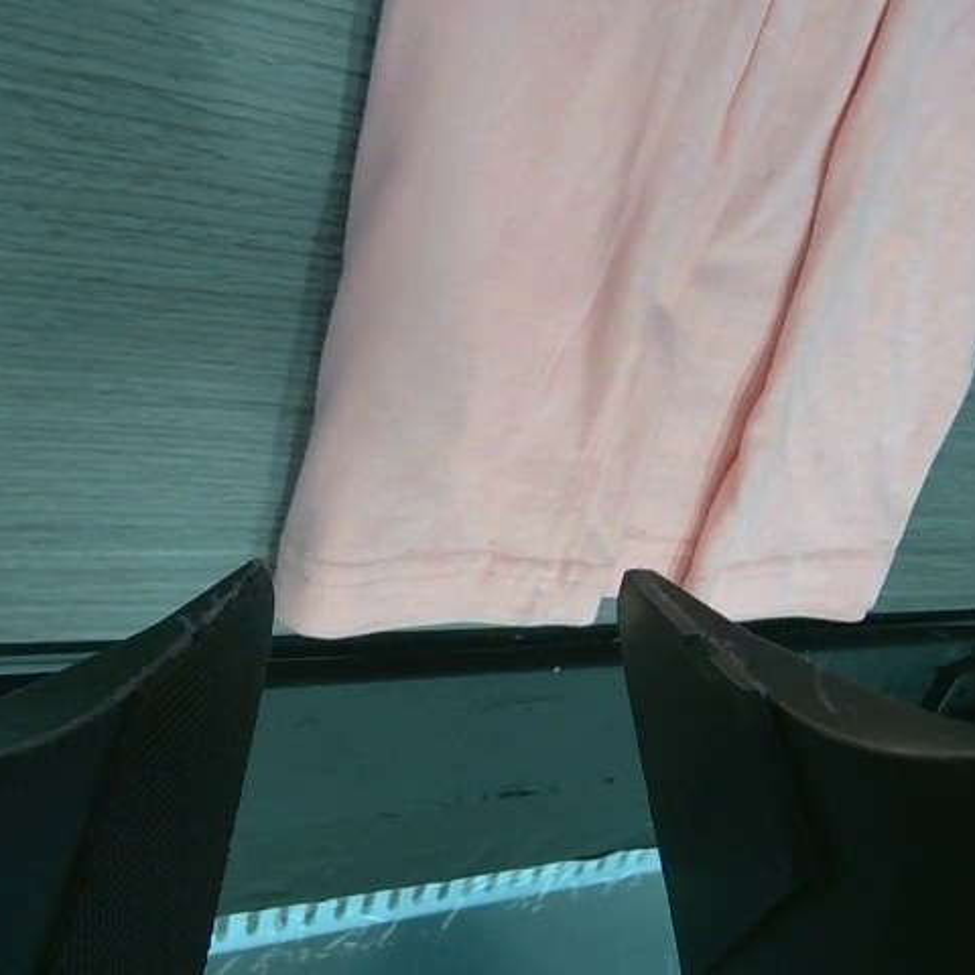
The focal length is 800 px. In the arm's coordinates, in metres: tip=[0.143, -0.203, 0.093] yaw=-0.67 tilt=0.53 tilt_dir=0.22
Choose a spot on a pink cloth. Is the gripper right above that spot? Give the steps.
Pink cloth: at (691, 254)
Where the gripper would land: (352, 436)
Gap right in the image ≈ 0.102 m
Gap up in the image ≈ 0.042 m
Image right, in the arm's axes = (cos(yaw), sin(yaw)) = (cos(-0.67), sin(-0.67)) = (0.784, -0.621)
Image up, in the arm's axes = (-sin(yaw), cos(yaw)) = (0.621, 0.784)
Move = gap right * image right + gap up * image up = 0.102 * (0.784, -0.621) + 0.042 * (0.621, 0.784) = (0.106, -0.030) m
Goal = tip + move = (0.143, -0.203) + (0.106, -0.030) = (0.249, -0.233) m
Distance to move = sqrt(0.106^2 + (-0.030)^2) = 0.110 m
Lined up (within 0.02 m)? 0.110 >= 0.02, so no
